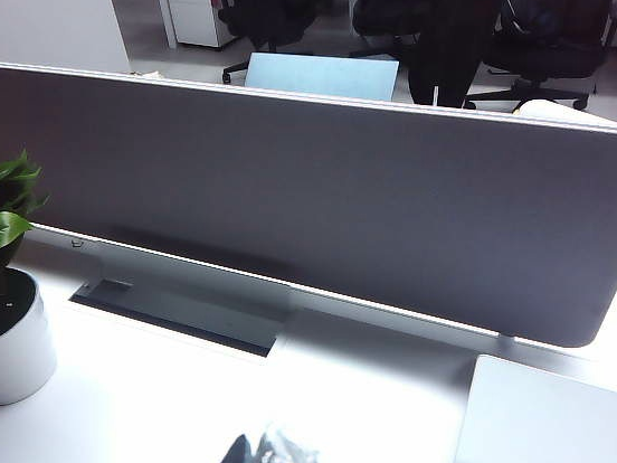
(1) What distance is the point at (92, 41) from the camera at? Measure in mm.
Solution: The depth of the point at (92, 41) is 1862 mm.
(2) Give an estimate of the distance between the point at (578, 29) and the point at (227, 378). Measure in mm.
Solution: The vector from the point at (578, 29) to the point at (227, 378) has a length of 2398 mm.
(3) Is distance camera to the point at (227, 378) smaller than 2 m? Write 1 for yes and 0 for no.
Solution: 1
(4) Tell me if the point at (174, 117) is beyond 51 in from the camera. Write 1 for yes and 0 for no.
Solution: 0
